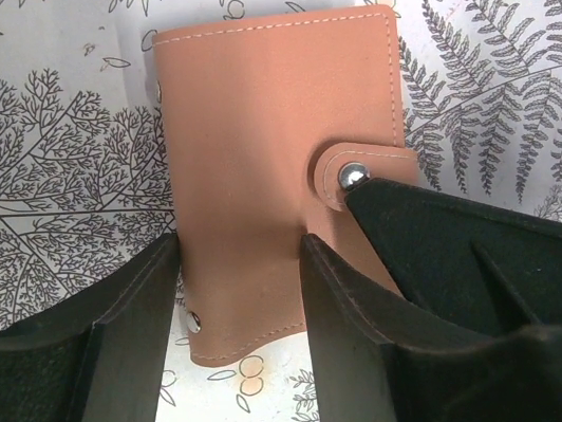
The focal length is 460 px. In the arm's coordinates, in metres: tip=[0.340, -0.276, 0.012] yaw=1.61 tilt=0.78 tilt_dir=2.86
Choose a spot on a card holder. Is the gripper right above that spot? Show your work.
Card holder: pixel (280, 85)
Spot straight below the gripper: (240, 242)
Offset right in the image ≈ 0.009 m
Offset up in the image ≈ 0.050 m
Image right, in the arm's axes = (cos(yaw), sin(yaw)) = (cos(1.61), sin(1.61)) = (-0.039, 0.999)
Image up, in the arm's axes = (-sin(yaw), cos(yaw)) = (-0.999, -0.039)
Move = offset right × image right + offset up × image up = 0.009 × (-0.039, 0.999) + 0.050 × (-0.999, -0.039) = (-0.050, 0.007) m
New position = tip + move = (0.340, -0.276) + (-0.050, 0.007) = (0.290, -0.269) m
Distance to move = √((-0.050)² + 0.007²) = 0.050 m
Lined up (within 0.02 m)? 0.050 ≥ 0.02, so no
